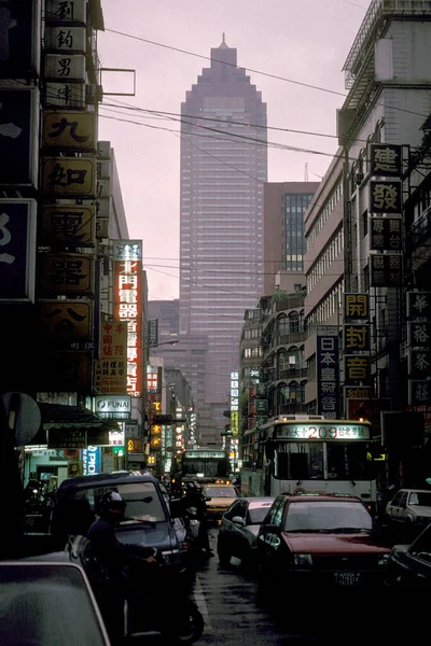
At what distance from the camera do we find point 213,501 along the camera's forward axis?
33.8 meters

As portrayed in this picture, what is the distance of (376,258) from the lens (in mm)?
35188

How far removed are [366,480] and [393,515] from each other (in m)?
9.11

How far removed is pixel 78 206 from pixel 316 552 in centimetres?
1134

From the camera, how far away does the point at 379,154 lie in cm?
3350

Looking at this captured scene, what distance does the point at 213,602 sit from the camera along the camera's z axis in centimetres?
1409

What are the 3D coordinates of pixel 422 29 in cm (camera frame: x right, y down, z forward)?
(1086, -1538, 4812)

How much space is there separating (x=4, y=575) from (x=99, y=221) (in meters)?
29.0

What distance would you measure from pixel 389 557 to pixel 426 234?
2862cm

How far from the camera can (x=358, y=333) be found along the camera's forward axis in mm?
43812

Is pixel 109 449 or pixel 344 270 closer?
pixel 109 449

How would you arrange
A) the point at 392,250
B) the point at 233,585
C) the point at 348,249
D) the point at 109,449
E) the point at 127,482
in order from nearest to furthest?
the point at 127,482 < the point at 233,585 < the point at 392,250 < the point at 109,449 < the point at 348,249

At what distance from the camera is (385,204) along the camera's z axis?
1339 inches

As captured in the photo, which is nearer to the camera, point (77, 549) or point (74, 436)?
point (77, 549)

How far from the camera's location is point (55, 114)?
21062 mm

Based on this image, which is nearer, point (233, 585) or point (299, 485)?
point (233, 585)

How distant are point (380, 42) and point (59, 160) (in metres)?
31.5

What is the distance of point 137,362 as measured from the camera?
46688 millimetres

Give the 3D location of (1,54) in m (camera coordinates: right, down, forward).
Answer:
(-3.82, -4.80, 16.39)

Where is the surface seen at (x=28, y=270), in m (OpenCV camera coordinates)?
(-2.97, -0.83, 14.62)

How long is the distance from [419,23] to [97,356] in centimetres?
2780

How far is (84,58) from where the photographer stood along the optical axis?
23438 millimetres

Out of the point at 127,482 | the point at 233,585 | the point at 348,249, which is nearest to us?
the point at 127,482
